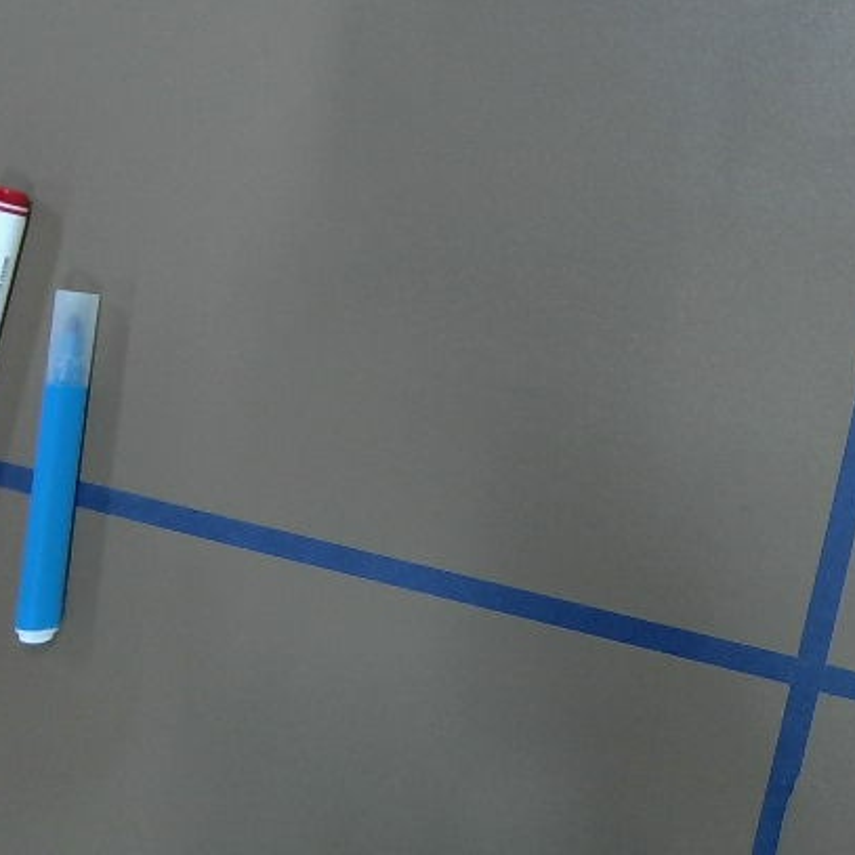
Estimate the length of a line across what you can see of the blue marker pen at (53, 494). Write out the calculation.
Physical span ~ 13.2 cm
Edges: (35, 642), (78, 292)
Span in the image = sqrt((78 - 35)**2 + (642 - 292)**2) = 353 px
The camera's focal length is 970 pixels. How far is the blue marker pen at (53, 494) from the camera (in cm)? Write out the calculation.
Distance = focal length * physical span / span in the image = 970 * 13.2 / 353 = 36.3 cm
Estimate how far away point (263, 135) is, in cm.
36.6
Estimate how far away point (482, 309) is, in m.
0.356
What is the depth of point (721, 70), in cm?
34.8
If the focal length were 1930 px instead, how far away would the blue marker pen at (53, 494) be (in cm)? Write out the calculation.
Distance = focal length * physical span / span in the image = 1930 * 13.2 / 353 = 72.2 cm
